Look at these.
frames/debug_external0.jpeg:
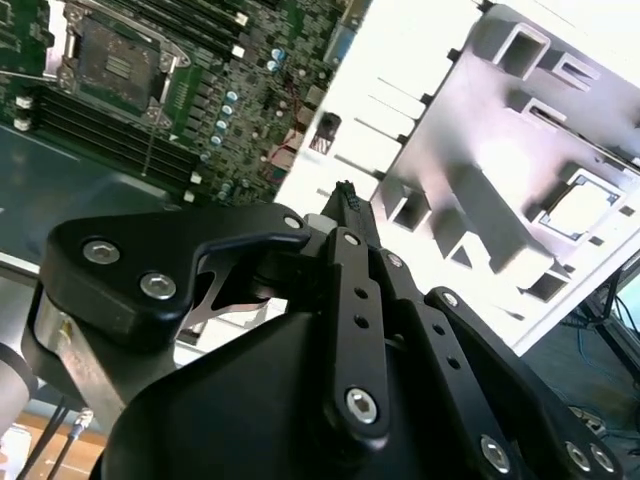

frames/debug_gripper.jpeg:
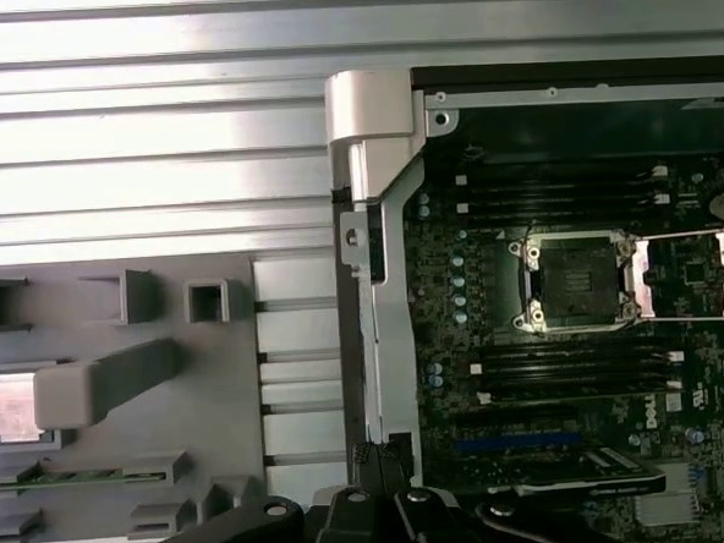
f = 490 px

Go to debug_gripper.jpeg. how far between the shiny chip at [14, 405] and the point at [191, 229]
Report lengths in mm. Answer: Straight line: 180 millimetres.
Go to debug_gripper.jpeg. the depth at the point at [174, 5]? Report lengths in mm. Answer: Close to 379 millimetres.
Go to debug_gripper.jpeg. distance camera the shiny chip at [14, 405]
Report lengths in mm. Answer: 341 millimetres from the camera.
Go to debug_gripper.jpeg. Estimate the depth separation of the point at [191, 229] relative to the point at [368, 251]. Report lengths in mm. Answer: About 149 millimetres further away.
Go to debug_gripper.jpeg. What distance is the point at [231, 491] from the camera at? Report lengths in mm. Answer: The depth is 351 millimetres.
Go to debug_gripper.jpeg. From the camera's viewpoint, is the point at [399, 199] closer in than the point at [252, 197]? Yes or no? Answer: yes
